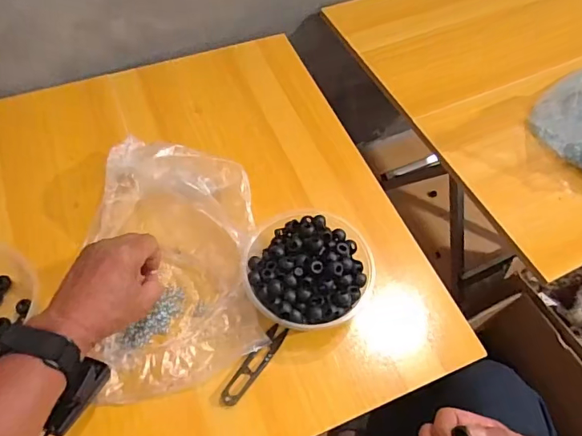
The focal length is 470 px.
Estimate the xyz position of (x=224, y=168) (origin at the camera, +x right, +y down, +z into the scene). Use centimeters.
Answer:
(-8.5, -6.3, 60.0)

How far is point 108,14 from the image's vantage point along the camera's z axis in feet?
2.239

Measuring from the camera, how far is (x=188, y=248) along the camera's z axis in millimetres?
575

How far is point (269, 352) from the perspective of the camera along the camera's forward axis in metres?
0.513

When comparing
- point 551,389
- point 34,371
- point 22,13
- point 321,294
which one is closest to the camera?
point 34,371

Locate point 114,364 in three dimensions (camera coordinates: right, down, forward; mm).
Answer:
(-188, 156, 497)

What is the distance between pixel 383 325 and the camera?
1.765 feet

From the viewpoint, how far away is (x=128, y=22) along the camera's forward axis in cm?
71.5

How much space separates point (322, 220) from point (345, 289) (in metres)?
0.088

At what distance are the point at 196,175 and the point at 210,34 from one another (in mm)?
333

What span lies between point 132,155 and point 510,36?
28.30 inches

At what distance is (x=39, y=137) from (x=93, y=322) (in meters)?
0.360

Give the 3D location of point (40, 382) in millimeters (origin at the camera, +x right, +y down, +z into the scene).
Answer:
(-201, 132, 373)

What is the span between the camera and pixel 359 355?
0.521 m

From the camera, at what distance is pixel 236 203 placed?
1.986 ft

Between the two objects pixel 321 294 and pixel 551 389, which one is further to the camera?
pixel 551 389

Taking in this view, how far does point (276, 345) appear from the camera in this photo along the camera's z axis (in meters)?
0.517

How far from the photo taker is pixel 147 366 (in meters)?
0.500

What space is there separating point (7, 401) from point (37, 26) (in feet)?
1.780

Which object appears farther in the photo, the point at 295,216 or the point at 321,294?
the point at 295,216

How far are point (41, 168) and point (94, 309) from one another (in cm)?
29.9

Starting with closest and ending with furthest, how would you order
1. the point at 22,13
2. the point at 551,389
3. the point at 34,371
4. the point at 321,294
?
the point at 34,371, the point at 321,294, the point at 22,13, the point at 551,389

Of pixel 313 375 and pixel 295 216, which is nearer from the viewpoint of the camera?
pixel 313 375
